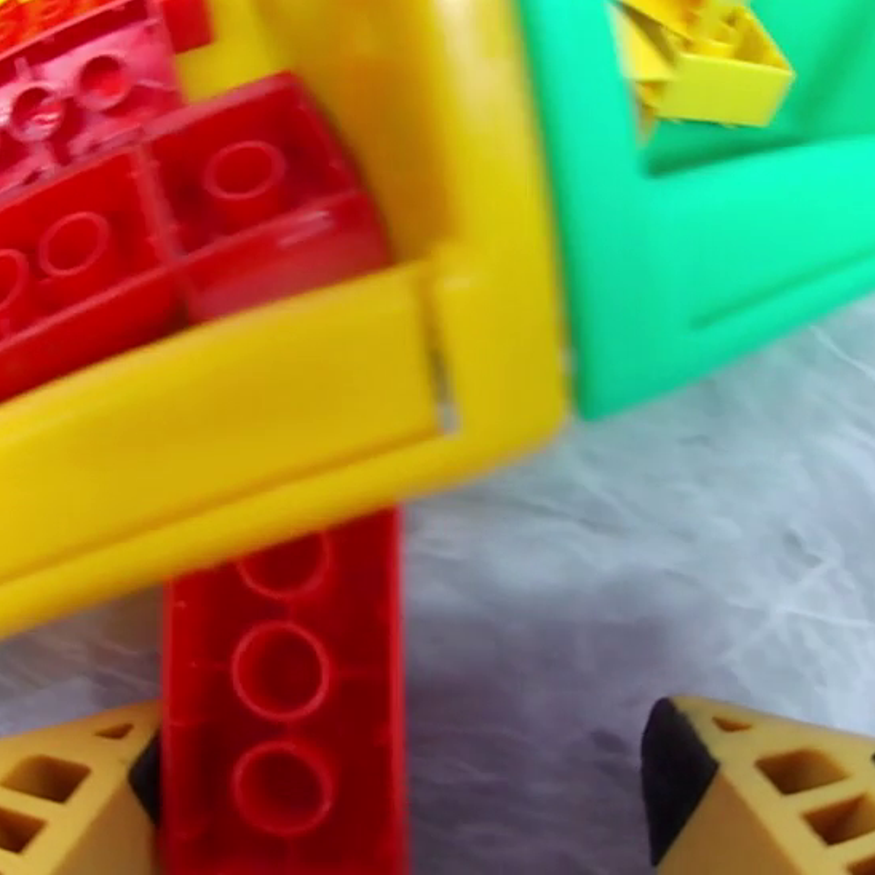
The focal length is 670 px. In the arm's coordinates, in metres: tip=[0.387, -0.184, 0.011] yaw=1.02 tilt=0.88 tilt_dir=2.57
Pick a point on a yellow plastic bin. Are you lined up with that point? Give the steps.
Yellow plastic bin: at (277, 422)
Spot straight below the gripper: (440, 730)
Error right in the picture ≈ -0.019 m
Error up in the picture ≈ 0.035 m
Picture right, in the arm's axes = (cos(yaw), sin(yaw)) = (cos(1.02), sin(1.02)) = (0.523, 0.852)
Picture up, in the arm's axes = (-sin(yaw), cos(yaw)) = (-0.852, 0.523)
Move = error right × picture right + error up × picture up = -0.019 × (0.523, 0.852) + 0.035 × (-0.852, 0.523) = (-0.040, 0.002) m
Target = tip + move = (0.387, -0.184) + (-0.040, 0.002) = (0.347, -0.182) m
Length of the move = √((-0.040)² + 0.002²) = 0.040 m
Lined up (within 0.02 m)? 0.040 ≥ 0.02, so no
